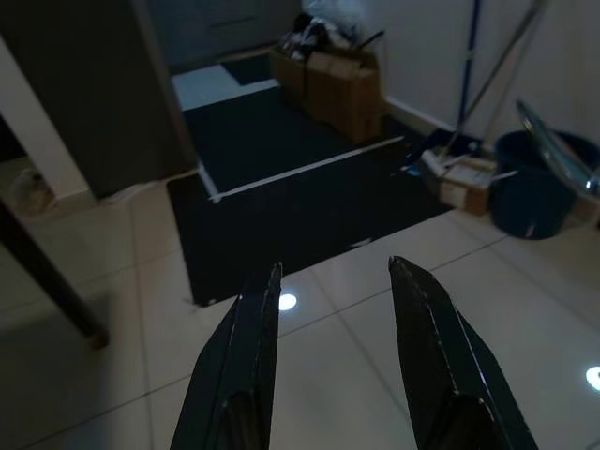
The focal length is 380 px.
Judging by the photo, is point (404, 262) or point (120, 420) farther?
point (120, 420)

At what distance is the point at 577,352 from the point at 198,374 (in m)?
1.067

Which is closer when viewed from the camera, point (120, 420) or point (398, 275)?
point (398, 275)

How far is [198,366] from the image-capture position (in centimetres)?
7.8

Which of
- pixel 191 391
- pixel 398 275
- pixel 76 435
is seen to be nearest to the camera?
pixel 191 391

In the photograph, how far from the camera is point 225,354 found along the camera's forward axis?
72 mm

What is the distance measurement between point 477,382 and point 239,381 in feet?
0.137

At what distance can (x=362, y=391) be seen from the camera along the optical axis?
2.896 ft

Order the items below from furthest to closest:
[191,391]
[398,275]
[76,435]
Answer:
[76,435] > [398,275] > [191,391]

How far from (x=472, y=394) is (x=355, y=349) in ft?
3.116

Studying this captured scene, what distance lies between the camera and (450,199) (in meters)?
1.334

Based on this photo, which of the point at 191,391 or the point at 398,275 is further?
the point at 398,275

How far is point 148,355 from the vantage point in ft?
3.396

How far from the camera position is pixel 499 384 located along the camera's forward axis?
67mm

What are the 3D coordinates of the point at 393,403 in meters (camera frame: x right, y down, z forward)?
(0.199, 0.403, 0.854)

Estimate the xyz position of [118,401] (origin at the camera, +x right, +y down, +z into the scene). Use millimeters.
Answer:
(-460, 443, 946)

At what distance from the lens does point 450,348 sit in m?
0.073

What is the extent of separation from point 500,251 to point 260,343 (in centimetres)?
122.5

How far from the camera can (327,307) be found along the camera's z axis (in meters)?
1.079

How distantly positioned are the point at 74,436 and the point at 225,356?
42.68 inches

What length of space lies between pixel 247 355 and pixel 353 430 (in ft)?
2.849

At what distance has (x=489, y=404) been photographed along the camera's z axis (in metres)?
0.064

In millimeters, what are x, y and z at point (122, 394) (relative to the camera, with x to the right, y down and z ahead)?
(-457, 431, 960)
